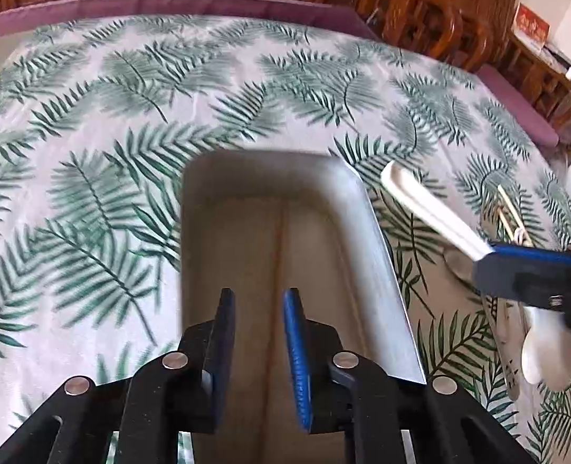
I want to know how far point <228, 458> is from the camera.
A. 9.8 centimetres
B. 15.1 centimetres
B
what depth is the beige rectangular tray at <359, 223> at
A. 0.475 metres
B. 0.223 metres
B
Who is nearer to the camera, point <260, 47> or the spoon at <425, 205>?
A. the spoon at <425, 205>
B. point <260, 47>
A
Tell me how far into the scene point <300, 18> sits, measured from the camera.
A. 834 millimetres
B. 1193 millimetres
A
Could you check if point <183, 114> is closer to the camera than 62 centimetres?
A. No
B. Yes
B
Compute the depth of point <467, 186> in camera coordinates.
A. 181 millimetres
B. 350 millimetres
B
